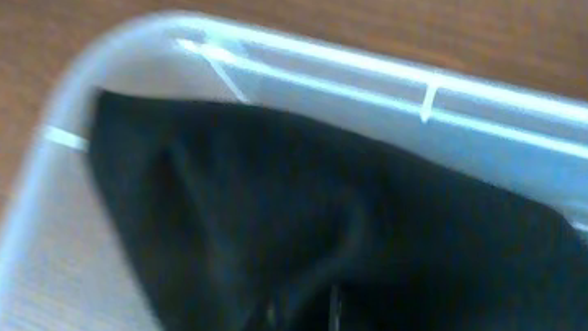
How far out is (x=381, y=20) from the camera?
23.8 centimetres

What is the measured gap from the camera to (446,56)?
22.8 cm

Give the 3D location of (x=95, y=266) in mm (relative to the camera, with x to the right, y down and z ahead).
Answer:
(-92, 47, 247)

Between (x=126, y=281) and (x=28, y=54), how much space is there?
137mm

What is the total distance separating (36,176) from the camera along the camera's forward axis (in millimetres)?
265

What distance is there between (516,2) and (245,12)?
0.405 feet

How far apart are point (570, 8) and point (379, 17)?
0.261ft

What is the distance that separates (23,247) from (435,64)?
0.213 meters

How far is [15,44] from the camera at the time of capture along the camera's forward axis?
28.4 cm

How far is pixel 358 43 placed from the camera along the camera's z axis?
0.239 m

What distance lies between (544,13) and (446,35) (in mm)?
41

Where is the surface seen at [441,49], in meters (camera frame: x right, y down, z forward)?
(0.064, -0.051, 0.229)

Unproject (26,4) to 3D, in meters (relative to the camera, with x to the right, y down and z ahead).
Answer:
(-0.150, -0.091, 0.288)

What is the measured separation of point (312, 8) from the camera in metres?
0.247

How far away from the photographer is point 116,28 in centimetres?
27.1

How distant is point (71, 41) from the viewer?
0.905ft

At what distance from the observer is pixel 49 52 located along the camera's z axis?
0.278 m
